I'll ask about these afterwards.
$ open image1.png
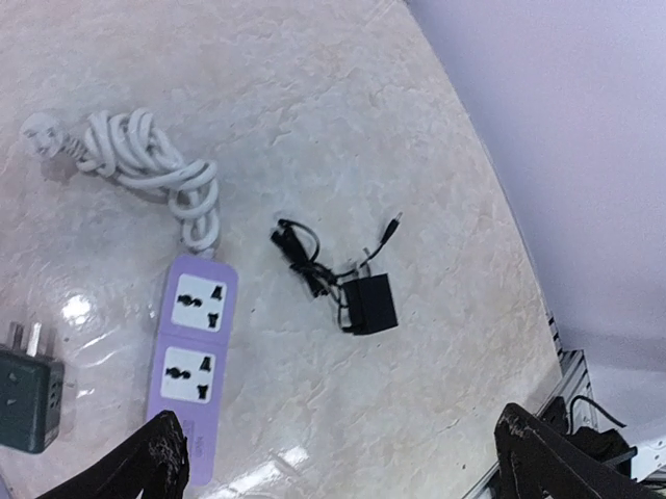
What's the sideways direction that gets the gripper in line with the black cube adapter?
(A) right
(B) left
B
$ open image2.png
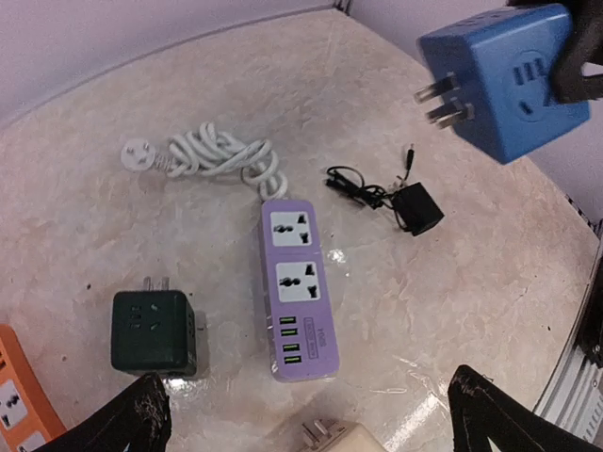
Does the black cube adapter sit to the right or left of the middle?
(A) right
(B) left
A
